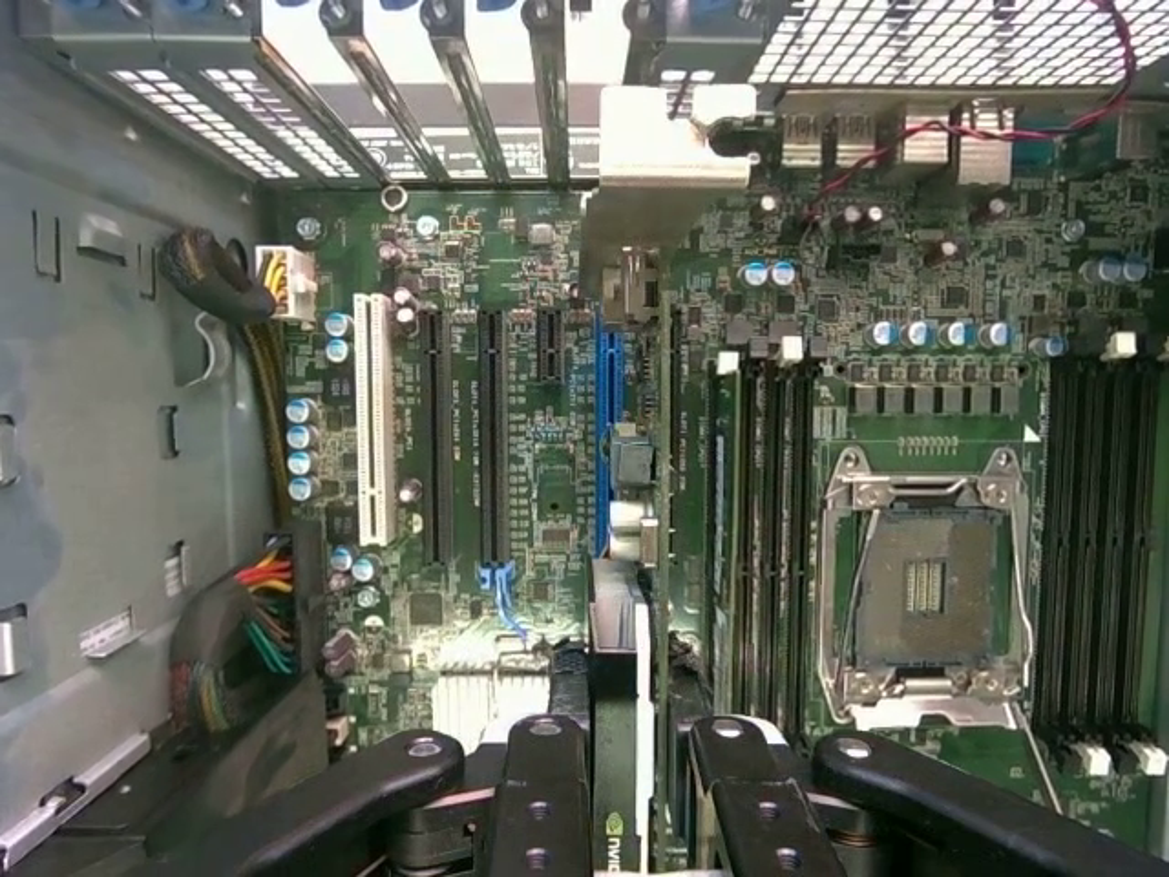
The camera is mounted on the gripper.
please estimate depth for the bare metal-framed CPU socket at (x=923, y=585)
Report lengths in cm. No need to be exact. 26 cm
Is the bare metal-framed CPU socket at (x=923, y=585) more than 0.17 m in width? nope
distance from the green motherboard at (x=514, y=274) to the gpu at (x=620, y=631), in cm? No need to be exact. 15 cm
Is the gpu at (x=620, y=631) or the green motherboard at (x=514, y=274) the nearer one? the gpu
